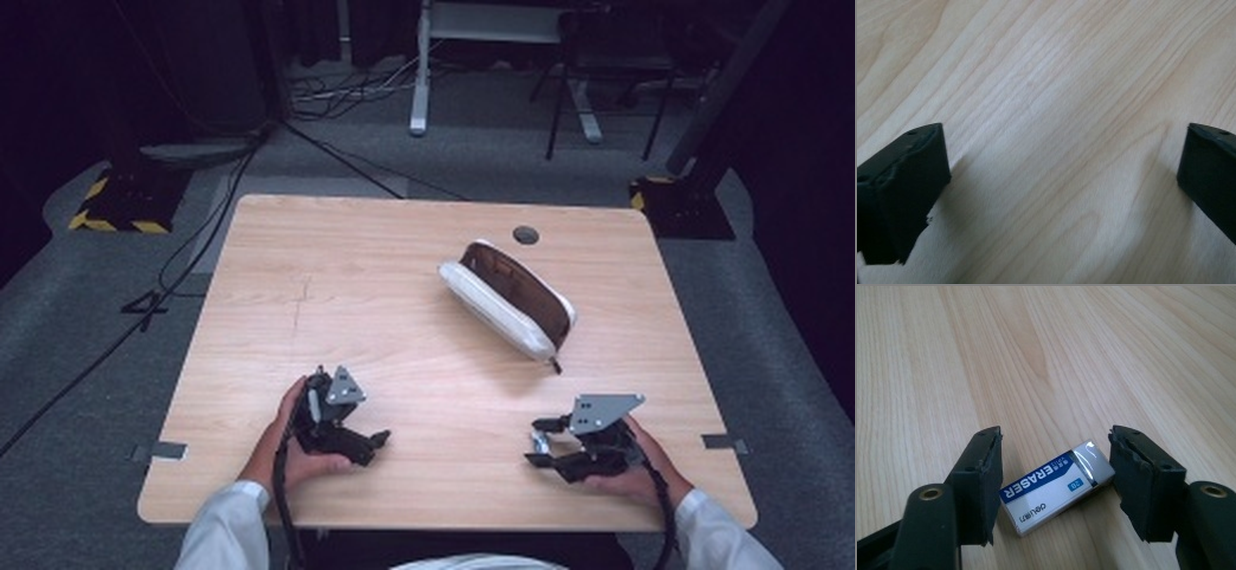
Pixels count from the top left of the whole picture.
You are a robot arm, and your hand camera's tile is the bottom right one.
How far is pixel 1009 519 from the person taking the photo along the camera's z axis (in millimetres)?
99

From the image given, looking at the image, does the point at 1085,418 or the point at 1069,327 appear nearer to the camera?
the point at 1085,418

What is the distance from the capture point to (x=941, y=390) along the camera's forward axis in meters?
0.130

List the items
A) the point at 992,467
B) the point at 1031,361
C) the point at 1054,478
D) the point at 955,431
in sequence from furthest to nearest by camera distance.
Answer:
the point at 1031,361 > the point at 955,431 > the point at 1054,478 > the point at 992,467

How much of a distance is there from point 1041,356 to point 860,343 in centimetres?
10.8

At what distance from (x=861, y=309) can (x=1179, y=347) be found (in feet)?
0.662

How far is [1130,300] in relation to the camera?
172mm

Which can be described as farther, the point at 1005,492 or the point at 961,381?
the point at 961,381

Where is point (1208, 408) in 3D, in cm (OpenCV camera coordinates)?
(8.0, -1.0, 13.0)

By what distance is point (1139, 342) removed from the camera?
0.500 feet

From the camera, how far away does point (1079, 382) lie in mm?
135

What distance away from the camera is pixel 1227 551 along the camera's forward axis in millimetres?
45

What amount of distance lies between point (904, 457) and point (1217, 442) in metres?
0.141

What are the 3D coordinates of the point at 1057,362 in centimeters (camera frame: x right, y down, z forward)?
(0.6, -3.6, 14.2)

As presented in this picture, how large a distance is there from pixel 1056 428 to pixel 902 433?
0.072m

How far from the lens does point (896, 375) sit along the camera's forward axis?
0.134 meters

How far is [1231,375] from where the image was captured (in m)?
0.142
